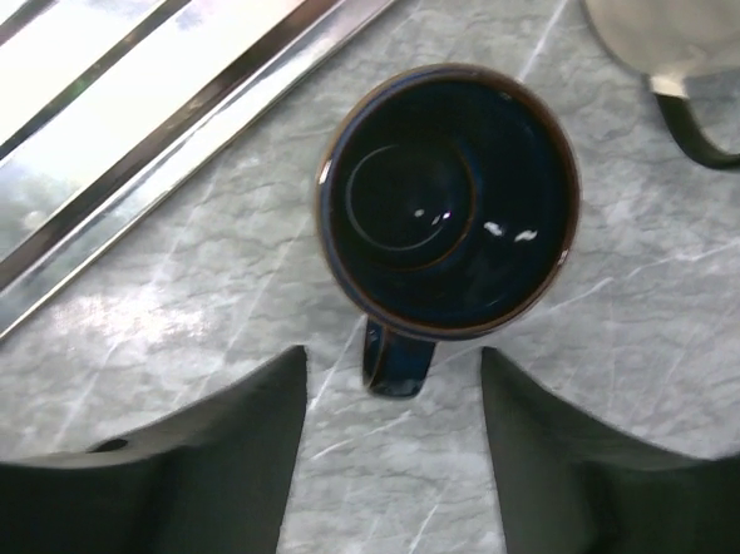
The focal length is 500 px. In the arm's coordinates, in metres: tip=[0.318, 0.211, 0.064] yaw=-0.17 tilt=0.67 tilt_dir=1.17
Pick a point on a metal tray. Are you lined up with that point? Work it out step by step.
Metal tray: pixel (127, 93)
Spot straight below the gripper: (393, 359)
Error right in the image ~ -0.082 m
Error up in the image ~ 0.081 m
Image right, in the arm's axes = (cos(yaw), sin(yaw)) = (cos(-0.17), sin(-0.17)) = (0.986, -0.169)
Image up, in the arm's axes = (-sin(yaw), cos(yaw)) = (0.169, 0.986)
Move = error right * image right + error up * image up = -0.082 * (0.986, -0.169) + 0.081 * (0.169, 0.986) = (-0.067, 0.094) m
Goal = tip + move = (0.318, 0.211) + (-0.067, 0.094) = (0.251, 0.305) m
Length of the move = sqrt((-0.067)**2 + 0.094**2) = 0.115 m
Lined up (within 0.02 m)? 0.115 >= 0.02, so no
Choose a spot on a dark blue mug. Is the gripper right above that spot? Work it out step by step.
Dark blue mug: pixel (447, 199)
Spot straight below the gripper: (393, 359)
Error right in the image ~ 0.026 m
Error up in the image ~ 0.046 m
Image right, in the arm's axes = (cos(yaw), sin(yaw)) = (cos(-0.17), sin(-0.17)) = (0.986, -0.169)
Image up, in the arm's axes = (-sin(yaw), cos(yaw)) = (0.169, 0.986)
Move = error right * image right + error up * image up = 0.026 * (0.986, -0.169) + 0.046 * (0.169, 0.986) = (0.033, 0.041) m
Goal = tip + move = (0.318, 0.211) + (0.033, 0.041) = (0.351, 0.252) m
Length of the move = sqrt(0.033**2 + 0.041**2) = 0.053 m
Lined up (within 0.02 m)? 0.053 >= 0.02, so no
